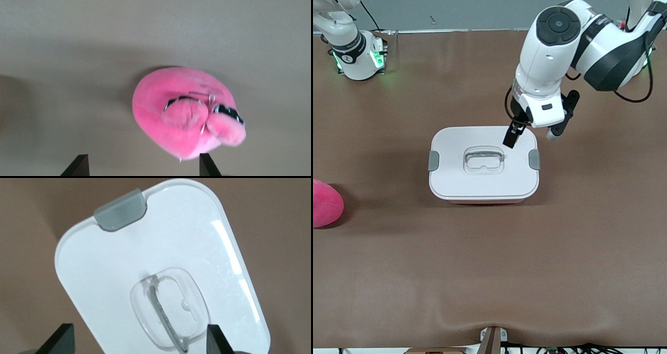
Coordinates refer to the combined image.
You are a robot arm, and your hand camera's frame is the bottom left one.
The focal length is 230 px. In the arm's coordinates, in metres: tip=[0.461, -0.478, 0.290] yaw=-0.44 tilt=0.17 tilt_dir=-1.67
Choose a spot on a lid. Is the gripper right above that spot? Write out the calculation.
Lid: at (107, 272)
Spot straight below the gripper: (140, 271)
Offset right in the picture ~ -0.044 m
Offset up in the picture ~ 0.000 m
Picture right, in the arm's axes = (cos(yaw), sin(yaw)) = (cos(-0.44), sin(-0.44)) = (0.905, -0.426)
Picture up, in the arm's axes = (-sin(yaw), cos(yaw)) = (0.426, 0.905)
Move = offset right * picture right + offset up * picture up = -0.044 * (0.905, -0.426) + 0.000 * (0.426, 0.905) = (-0.040, 0.019) m
Target = tip + move = (0.461, -0.478) + (-0.040, 0.019) = (0.421, -0.459) m
Distance to move = sqrt((-0.040)**2 + 0.019**2) = 0.044 m
Lined up (within 0.02 m)? 0.044 >= 0.02, so no
